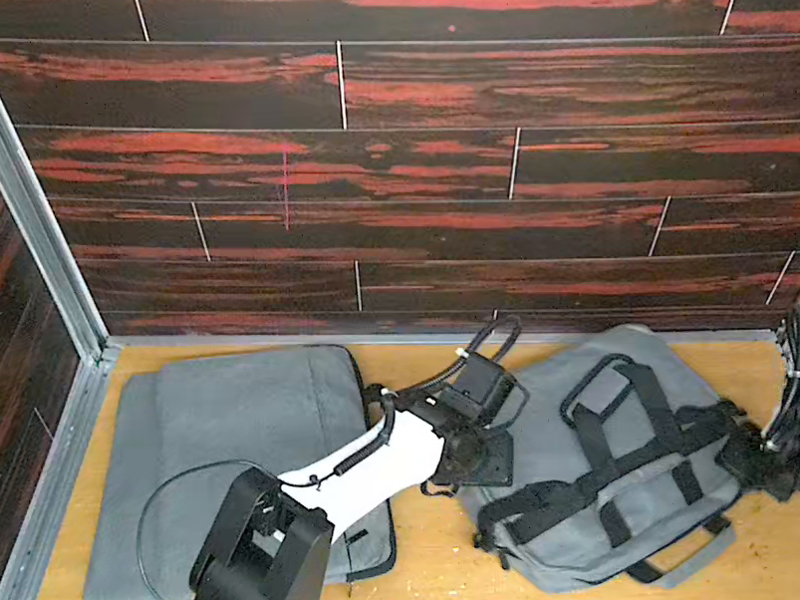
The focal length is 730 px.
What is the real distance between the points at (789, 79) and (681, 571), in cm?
63.5
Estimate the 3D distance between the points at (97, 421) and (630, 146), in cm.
86.0
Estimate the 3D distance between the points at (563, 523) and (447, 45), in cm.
60.1
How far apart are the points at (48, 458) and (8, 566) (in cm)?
17.8
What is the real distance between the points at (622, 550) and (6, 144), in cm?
95.2
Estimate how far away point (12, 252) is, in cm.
102.7
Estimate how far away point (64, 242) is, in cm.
110.3
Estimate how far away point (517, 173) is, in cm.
99.2
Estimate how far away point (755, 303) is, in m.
1.212
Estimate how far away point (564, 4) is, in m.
0.823
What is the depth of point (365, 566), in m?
0.911
